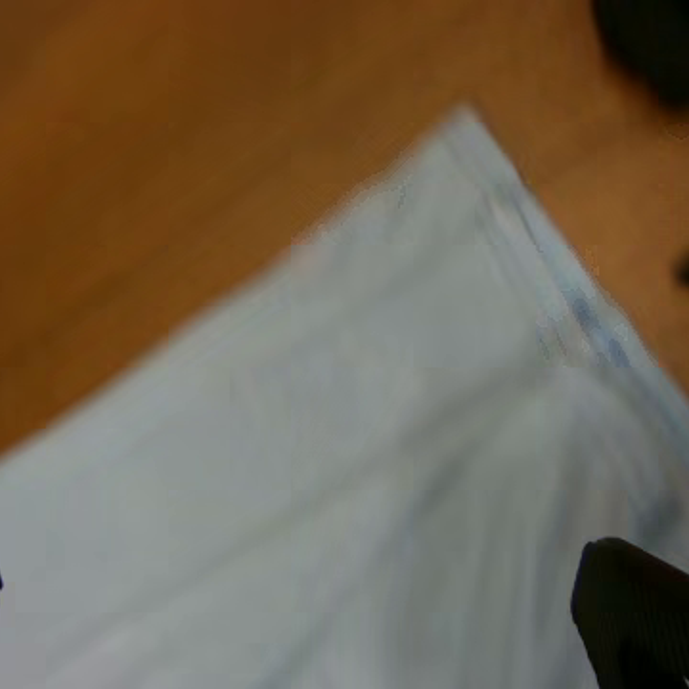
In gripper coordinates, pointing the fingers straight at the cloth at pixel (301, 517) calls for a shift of 6 mm right and 117 mm down.
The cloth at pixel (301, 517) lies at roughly 279 mm from the camera.
